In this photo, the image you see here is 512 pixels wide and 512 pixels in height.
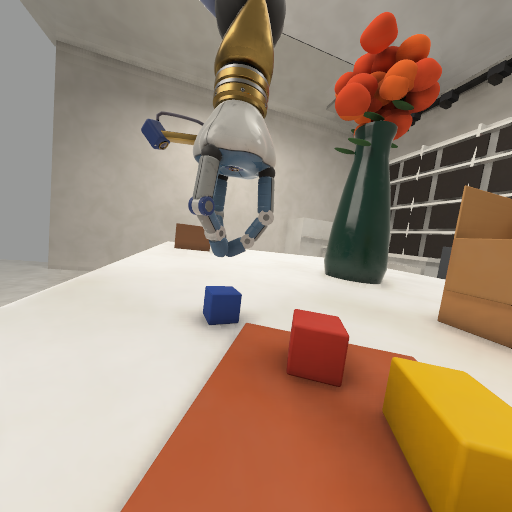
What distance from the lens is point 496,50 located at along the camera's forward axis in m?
2.187

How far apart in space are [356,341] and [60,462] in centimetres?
24.4

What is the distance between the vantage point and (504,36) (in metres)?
2.046

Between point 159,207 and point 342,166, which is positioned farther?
point 342,166

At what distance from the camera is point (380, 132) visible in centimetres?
66.6

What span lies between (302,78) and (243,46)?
3.929m

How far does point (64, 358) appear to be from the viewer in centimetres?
14.7

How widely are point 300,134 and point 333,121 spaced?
0.677 metres

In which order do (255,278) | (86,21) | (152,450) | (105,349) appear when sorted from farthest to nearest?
(86,21)
(255,278)
(105,349)
(152,450)

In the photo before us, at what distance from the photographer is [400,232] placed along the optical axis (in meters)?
3.293

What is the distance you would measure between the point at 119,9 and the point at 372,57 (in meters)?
3.512

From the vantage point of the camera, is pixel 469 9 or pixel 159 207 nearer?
pixel 469 9

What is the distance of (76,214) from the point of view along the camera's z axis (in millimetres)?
3288

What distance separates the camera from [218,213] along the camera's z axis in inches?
10.49

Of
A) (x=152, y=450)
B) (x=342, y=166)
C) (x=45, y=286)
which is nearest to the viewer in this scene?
(x=152, y=450)

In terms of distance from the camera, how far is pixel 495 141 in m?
2.395

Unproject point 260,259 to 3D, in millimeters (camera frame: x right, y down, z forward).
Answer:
(22, 17, 1031)

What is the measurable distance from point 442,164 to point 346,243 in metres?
3.315

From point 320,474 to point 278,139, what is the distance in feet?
15.320

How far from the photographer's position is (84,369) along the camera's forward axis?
0.139 metres

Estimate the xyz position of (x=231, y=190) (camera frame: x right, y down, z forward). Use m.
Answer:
(-0.467, -1.247, 3.930)

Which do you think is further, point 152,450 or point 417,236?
point 417,236

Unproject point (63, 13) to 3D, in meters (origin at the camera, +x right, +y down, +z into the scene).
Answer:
(-2.404, -3.029, 2.578)
